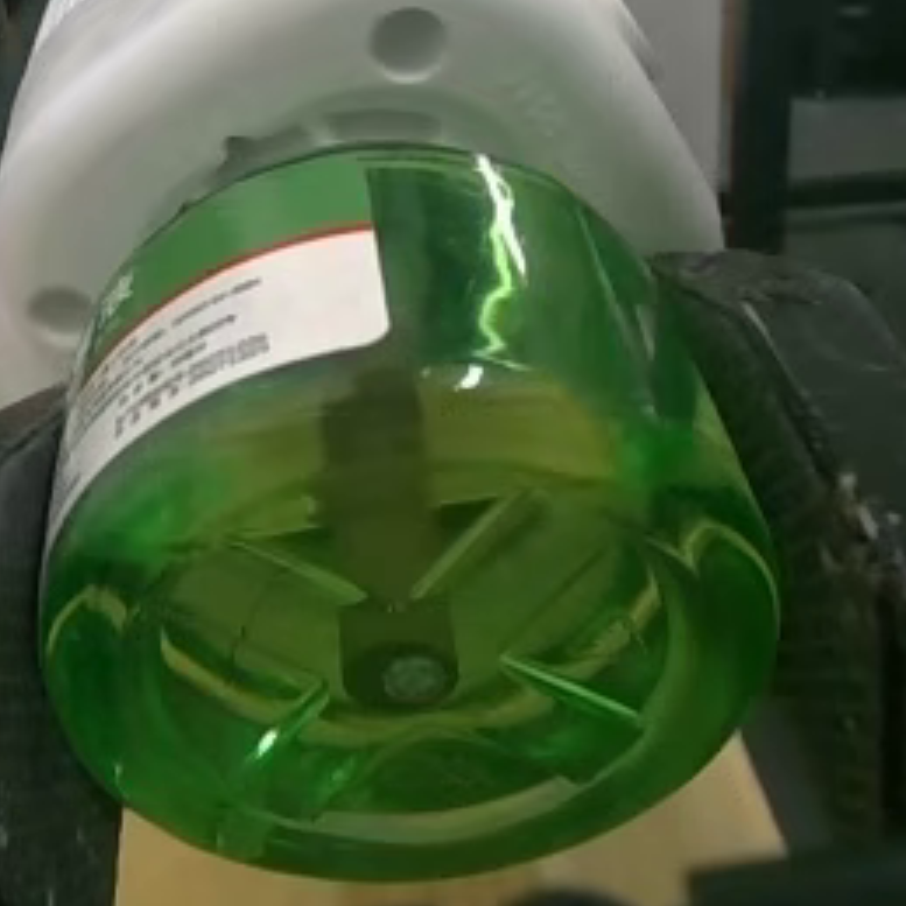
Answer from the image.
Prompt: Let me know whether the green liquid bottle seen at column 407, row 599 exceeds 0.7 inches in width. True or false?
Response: true

